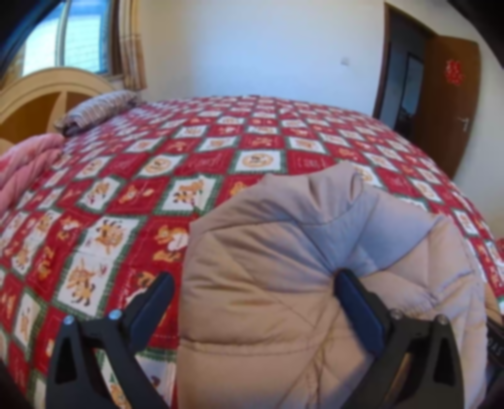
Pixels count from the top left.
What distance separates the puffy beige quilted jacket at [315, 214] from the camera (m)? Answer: 0.107 m
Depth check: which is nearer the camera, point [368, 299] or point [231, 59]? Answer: Point [368, 299]
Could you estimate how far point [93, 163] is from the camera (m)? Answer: 0.335 m
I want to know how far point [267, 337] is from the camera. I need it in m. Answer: 0.082 m
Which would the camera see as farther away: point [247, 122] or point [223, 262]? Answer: Point [247, 122]
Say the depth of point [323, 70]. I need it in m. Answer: 1.351 m
